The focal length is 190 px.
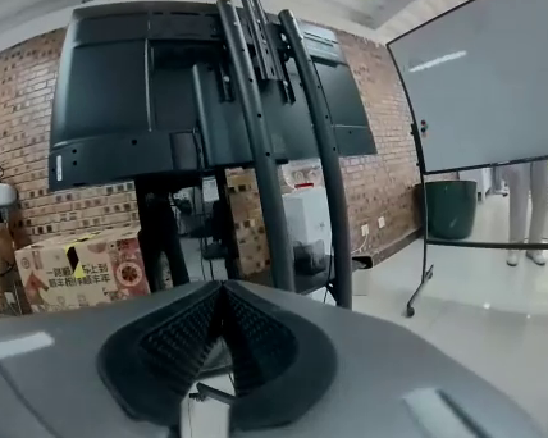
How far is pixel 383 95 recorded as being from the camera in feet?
5.81

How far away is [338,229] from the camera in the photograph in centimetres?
51.8

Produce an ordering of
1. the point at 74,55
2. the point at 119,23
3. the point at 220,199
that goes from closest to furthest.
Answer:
the point at 74,55, the point at 119,23, the point at 220,199

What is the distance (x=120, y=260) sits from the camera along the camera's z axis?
57.9 centimetres

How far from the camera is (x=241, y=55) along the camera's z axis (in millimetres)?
352

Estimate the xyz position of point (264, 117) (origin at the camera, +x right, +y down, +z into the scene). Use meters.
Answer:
(-0.014, -0.220, 0.387)

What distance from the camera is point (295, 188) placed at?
1080 millimetres

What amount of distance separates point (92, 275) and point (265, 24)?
107.2 centimetres

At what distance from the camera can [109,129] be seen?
0.31 meters

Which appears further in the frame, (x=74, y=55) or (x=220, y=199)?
(x=220, y=199)

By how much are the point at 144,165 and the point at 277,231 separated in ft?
1.06

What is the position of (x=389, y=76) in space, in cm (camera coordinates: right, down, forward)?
(147.6, -158.9, 185.0)

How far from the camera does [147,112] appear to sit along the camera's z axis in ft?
1.17

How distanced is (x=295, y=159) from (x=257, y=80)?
0.25m

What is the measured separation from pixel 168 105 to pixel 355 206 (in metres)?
1.57

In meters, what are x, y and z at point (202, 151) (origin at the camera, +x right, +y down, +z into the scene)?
(-0.169, -0.163, 0.427)

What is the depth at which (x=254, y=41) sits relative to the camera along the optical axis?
410mm

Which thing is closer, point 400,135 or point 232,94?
point 232,94

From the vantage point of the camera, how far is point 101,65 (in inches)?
10.86

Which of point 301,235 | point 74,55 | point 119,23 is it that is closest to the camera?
point 74,55

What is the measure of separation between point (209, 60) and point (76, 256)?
2.717 feet

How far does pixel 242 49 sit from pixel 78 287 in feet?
3.21
